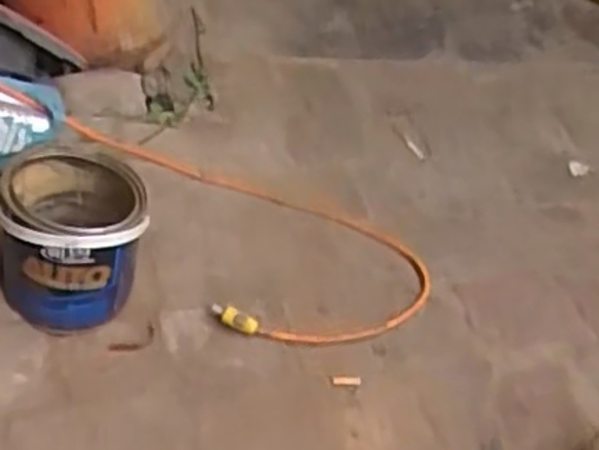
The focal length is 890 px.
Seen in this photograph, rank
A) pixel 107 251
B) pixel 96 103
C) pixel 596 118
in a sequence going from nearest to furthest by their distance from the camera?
pixel 107 251 → pixel 96 103 → pixel 596 118

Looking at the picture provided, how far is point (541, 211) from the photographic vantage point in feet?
4.10

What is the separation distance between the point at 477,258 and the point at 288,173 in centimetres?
26.6

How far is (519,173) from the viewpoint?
4.265 ft

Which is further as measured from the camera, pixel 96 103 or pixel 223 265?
pixel 96 103

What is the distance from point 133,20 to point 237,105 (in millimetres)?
197

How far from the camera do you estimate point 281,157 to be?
1224 millimetres

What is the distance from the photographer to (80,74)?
1.22 metres

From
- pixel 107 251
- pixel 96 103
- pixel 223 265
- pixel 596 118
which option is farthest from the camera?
pixel 596 118

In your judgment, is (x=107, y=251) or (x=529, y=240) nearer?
(x=107, y=251)

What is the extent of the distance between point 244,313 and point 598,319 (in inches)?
16.62

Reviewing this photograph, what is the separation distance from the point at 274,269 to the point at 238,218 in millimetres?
90

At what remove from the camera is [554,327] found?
43.02 inches

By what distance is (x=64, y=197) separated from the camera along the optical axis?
3.432 feet

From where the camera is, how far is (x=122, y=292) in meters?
0.99

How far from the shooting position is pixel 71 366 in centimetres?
95.7

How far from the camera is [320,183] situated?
120.5cm

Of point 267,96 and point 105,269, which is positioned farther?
point 267,96

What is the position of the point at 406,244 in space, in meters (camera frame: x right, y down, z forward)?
(0.133, 0.024, 1.163)

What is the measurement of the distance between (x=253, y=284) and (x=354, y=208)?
0.19 meters

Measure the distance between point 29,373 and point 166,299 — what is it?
18.9 cm

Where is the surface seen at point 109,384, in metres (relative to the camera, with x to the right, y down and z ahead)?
(-0.206, 0.172, 0.951)

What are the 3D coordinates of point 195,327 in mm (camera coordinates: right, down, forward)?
(-121, 118, 1025)
